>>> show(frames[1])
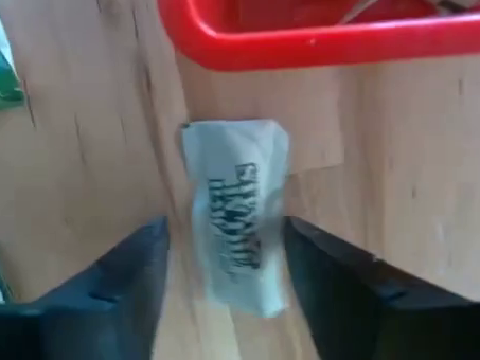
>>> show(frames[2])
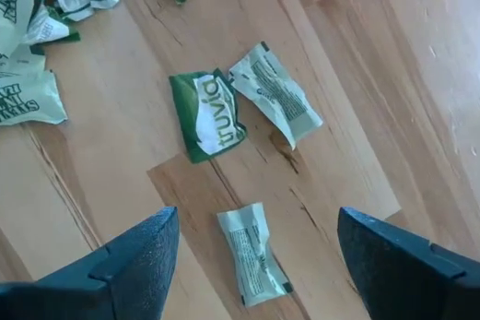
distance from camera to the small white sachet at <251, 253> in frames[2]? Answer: 7.2 inches.
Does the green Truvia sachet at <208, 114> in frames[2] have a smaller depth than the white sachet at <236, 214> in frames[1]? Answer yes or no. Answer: No.
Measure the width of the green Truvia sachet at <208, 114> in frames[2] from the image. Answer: 1.4 inches.
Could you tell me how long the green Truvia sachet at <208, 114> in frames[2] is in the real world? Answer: 1.9 inches.
